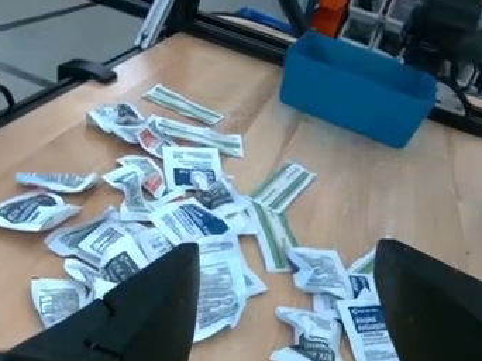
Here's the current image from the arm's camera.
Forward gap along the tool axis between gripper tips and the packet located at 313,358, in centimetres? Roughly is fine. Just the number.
12
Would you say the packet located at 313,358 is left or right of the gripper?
right
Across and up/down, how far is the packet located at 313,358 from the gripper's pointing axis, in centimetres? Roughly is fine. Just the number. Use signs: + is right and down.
(3, 14)
